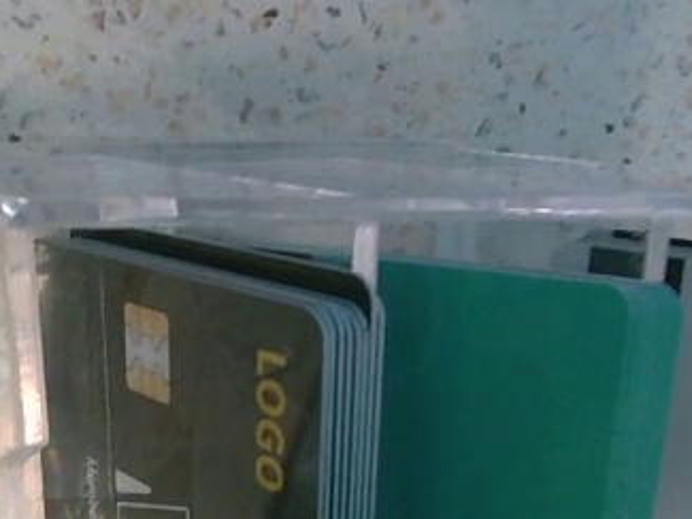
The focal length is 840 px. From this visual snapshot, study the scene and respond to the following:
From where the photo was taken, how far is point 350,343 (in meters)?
0.071

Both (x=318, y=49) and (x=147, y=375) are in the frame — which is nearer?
(x=147, y=375)

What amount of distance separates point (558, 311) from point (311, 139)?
0.196ft

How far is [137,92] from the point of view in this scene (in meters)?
0.121

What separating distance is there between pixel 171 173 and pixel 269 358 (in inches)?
2.24

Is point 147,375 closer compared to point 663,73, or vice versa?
point 147,375

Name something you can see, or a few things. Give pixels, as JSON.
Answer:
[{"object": "teal card", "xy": [505, 451]}]

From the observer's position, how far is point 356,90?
13.7 cm

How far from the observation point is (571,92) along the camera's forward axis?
6.21 inches

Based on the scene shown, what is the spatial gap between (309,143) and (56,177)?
0.041 meters

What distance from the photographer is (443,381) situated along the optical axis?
3.73 inches

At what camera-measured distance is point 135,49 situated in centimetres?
12.0

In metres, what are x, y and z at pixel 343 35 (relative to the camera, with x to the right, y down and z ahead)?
(-0.001, -0.035, 0.134)

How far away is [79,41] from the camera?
11.6 cm

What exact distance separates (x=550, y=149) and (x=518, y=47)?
2.0 centimetres

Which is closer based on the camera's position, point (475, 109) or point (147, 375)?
point (147, 375)

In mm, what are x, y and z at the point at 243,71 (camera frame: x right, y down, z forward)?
(-16, -28, 128)

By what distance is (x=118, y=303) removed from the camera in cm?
8.7
